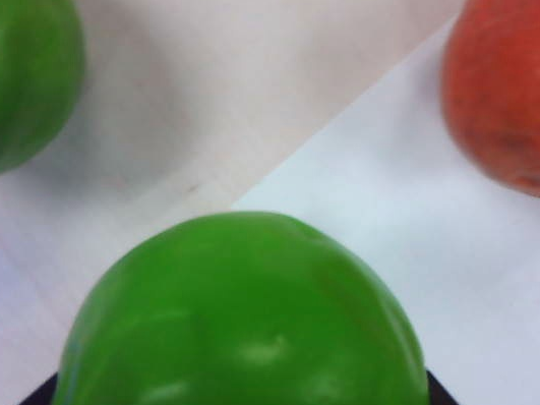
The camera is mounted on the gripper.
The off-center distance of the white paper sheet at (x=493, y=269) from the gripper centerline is 9.0 cm to the right.
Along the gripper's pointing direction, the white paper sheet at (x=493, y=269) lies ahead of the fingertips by 8.3 cm.
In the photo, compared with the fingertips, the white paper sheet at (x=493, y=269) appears higher.
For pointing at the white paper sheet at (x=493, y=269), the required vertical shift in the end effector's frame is down.
